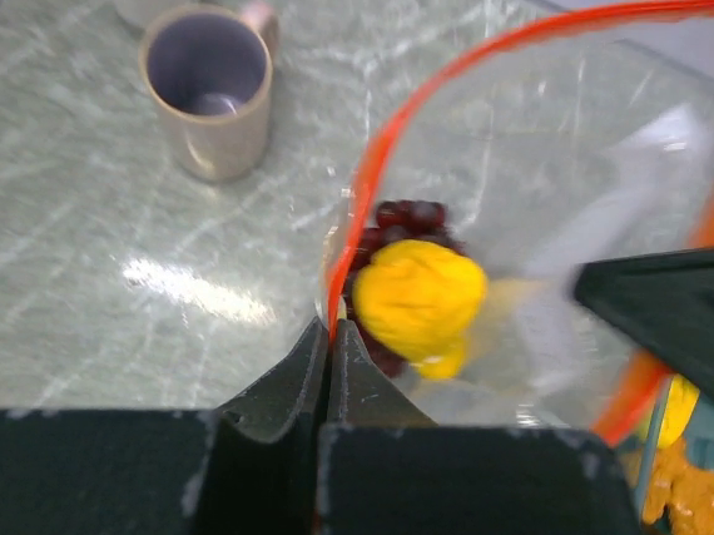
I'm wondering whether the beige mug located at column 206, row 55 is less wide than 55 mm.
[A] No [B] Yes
[A]
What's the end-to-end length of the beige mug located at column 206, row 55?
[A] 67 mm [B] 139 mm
[B]
